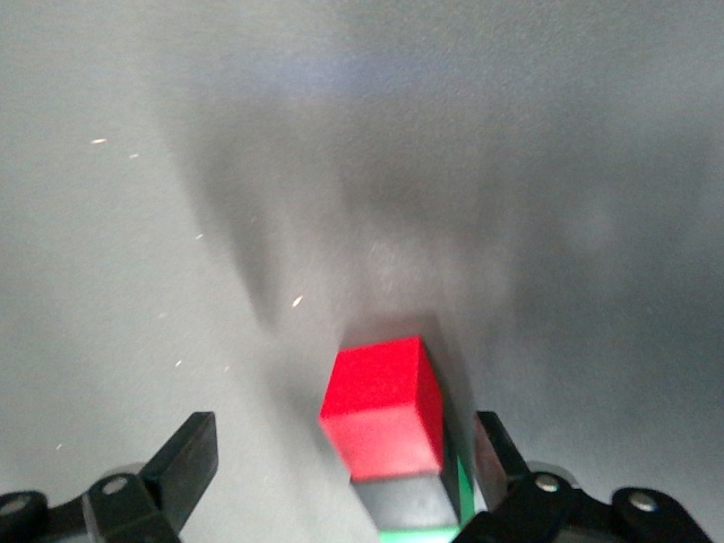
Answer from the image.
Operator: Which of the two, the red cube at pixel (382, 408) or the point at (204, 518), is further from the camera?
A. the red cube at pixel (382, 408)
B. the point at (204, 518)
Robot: B
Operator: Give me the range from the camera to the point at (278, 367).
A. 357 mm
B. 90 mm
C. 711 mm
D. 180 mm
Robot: D
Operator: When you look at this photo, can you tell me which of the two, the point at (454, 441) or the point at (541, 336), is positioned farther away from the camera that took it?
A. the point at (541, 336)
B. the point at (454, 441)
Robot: B
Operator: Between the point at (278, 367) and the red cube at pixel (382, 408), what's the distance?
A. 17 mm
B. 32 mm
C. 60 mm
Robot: C
